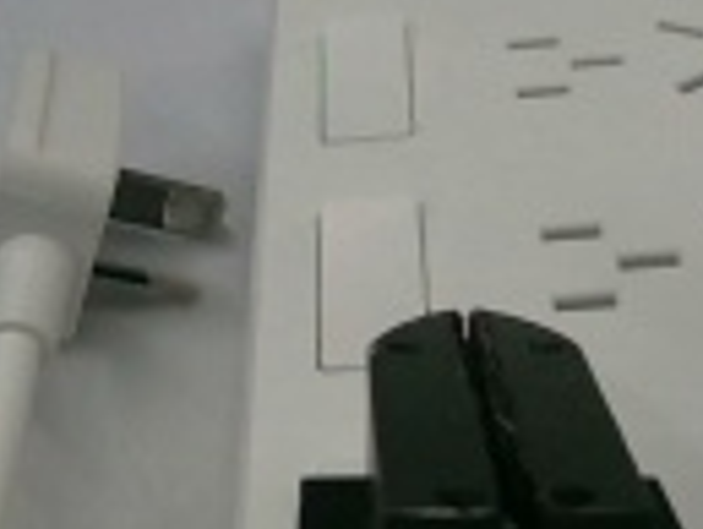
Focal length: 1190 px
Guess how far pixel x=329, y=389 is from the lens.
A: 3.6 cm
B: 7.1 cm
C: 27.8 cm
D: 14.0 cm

D

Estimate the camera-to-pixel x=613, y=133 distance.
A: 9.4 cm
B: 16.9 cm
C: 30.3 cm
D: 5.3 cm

B

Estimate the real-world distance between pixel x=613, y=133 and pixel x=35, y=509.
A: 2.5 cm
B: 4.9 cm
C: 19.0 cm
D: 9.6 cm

D

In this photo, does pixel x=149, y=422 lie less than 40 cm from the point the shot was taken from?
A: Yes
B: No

A

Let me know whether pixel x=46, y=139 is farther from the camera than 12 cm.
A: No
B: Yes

B

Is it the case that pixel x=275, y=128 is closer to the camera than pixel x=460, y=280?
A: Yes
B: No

B

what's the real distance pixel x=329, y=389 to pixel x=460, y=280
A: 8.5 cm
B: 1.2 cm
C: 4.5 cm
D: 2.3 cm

D

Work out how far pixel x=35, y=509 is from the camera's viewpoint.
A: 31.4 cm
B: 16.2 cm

B

